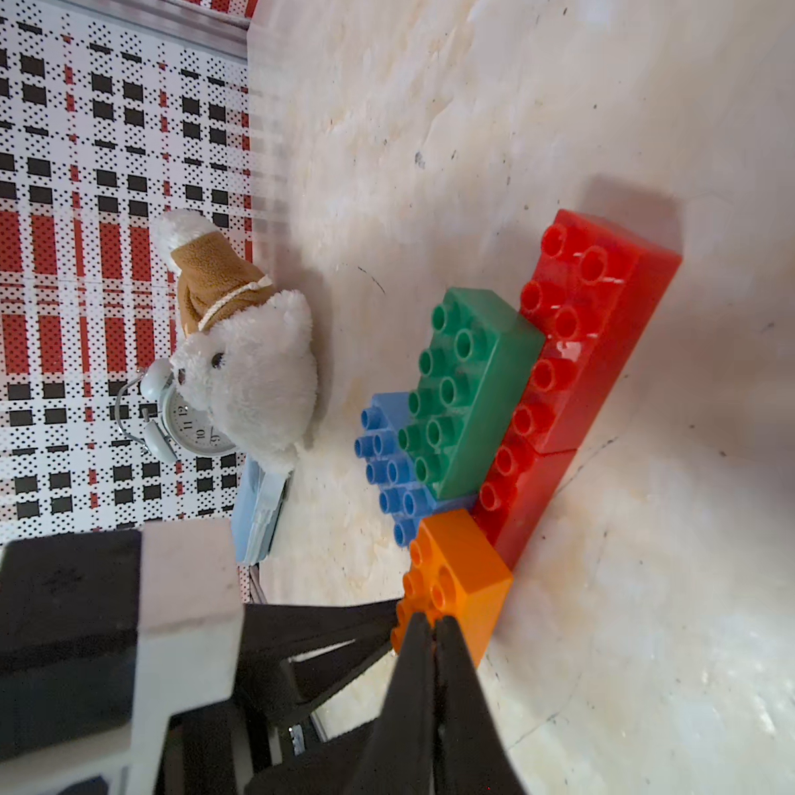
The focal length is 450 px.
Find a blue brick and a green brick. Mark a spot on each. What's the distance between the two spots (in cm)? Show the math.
Blue brick: pixel (409, 503), depth ≈ 17.3 cm
Green brick: pixel (479, 357), depth ≈ 13.5 cm
Gap across the image ≈ 5.5 cm
Depth gap = 17.3 - 13.5 = 3.8 cm
Straight-line distance = √(gap across the image² + depth gap²) = √(5.5² + 3.8²) = 6.7 cm
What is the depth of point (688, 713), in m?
0.12
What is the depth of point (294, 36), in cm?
41.3
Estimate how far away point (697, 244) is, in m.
0.12
